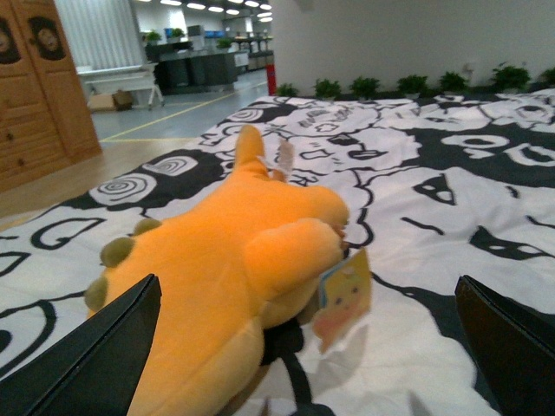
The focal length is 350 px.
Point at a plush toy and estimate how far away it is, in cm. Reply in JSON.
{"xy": [238, 262], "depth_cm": 23.8}
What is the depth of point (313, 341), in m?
0.281
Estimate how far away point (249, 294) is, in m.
0.236
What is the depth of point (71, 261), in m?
0.413
